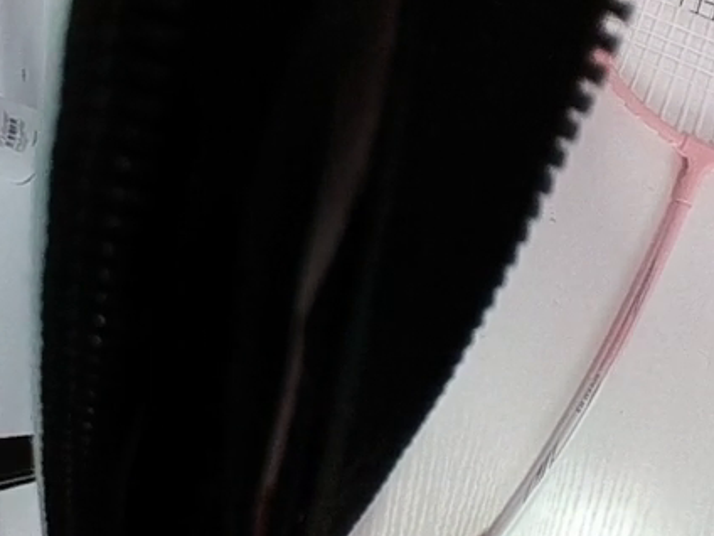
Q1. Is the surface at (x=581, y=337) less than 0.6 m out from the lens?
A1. yes

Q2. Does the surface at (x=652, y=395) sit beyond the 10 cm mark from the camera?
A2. yes

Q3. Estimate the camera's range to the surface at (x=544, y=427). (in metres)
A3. The surface at (x=544, y=427) sits about 0.263 m away.

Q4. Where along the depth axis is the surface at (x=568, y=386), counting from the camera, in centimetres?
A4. Approximately 26.1 cm.

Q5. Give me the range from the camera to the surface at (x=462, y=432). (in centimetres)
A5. Around 27.8 cm.

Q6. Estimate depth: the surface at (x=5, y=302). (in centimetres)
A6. Roughly 41.3 cm from the viewpoint.

